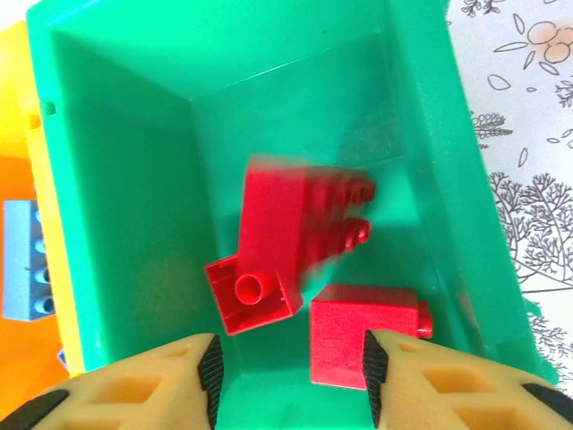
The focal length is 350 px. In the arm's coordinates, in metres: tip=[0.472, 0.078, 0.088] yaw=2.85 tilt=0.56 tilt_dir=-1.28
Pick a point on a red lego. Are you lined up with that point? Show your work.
Red lego: pixel (345, 311)
Going straight down, the gripper lands at: (325, 313)
Gap right in the picture ≈ 0.007 m
Gap up in the picture ≈ 0.001 m
Picture right, in the arm's axes = (cos(yaw), sin(yaw)) = (cos(2.85), sin(2.85)) = (-0.958, 0.287)
Picture up, in the arm's axes = (-sin(yaw), cos(yaw)) = (-0.287, -0.958)
Move = gap right × picture right + gap up × picture up = 0.007 × (-0.958, 0.287) + 0.001 × (-0.287, -0.958) = (-0.007, 0.001) m
Goal = tip + move = (0.472, 0.078) + (-0.007, 0.001) = (0.465, 0.079) m
Length of the move = √((-0.007)² + 0.001²) = 0.007 m
Lined up (within 0.02 m)? 0.007 < 0.02, so yes
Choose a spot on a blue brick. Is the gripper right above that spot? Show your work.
Blue brick: pixel (27, 295)
Going straight down, the gripper lands at: (325, 313)
Gap right in the picture ≈ -0.157 m
Gap up in the picture ≈ -0.002 m
Picture right, in the arm's axes = (cos(yaw), sin(yaw)) = (cos(2.85), sin(2.85)) = (-0.958, 0.287)
Picture up, in the arm's axes = (-sin(yaw), cos(yaw)) = (-0.287, -0.958)
Move = gap right × picture right + gap up × picture up = -0.157 × (-0.958, 0.287) + (-0.002) × (-0.287, -0.958) = (0.151, -0.043) m
Goal = tip + move = (0.472, 0.078) + (0.151, -0.043) = (0.623, 0.035) m
Length of the move = √(0.151² + (-0.043)²) = 0.157 m
Lined up (within 0.02 m)? 0.157 ≥ 0.02, so no
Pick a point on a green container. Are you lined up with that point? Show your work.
Green container: pixel (162, 91)
Going straight down, the gripper lands at: (325, 313)
Gap right in the picture ≈ -0.075 m
Gap up in the picture ≈ 0.093 m
Picture right, in the arm's axes = (cos(yaw), sin(yaw)) = (cos(2.85), sin(2.85)) = (-0.958, 0.287)
Picture up, in the arm's axes = (-sin(yaw), cos(yaw)) = (-0.287, -0.958)
Move = gap right × picture right + gap up × picture up = -0.075 × (-0.958, 0.287) + 0.093 × (-0.287, -0.958) = (0.045, -0.111) m
Goal = tip + move = (0.472, 0.078) + (0.045, -0.111) = (0.517, -0.033) m
Length of the move = √(0.045² + (-0.111)²) = 0.120 m
Lined up (within 0.02 m)? 0.120 ≥ 0.02, so no
